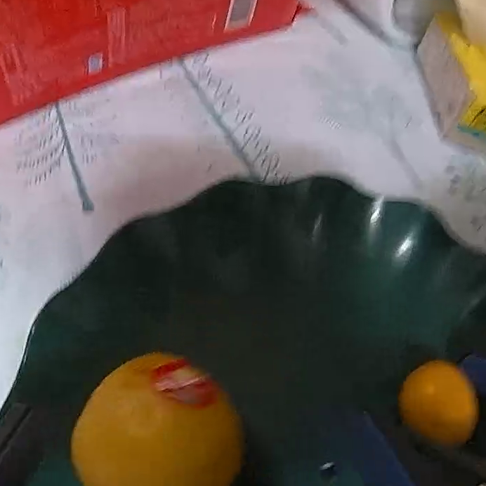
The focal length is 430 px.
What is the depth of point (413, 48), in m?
0.276
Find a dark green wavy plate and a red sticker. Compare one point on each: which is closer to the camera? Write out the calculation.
Dark green wavy plate: at (310, 293), depth ≈ 18.0 cm
Red sticker: at (178, 378), depth ≈ 13.0 cm
Depths: 13.0 < 18.0
Closer: red sticker
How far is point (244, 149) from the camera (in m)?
0.222
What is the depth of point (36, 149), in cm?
22.0
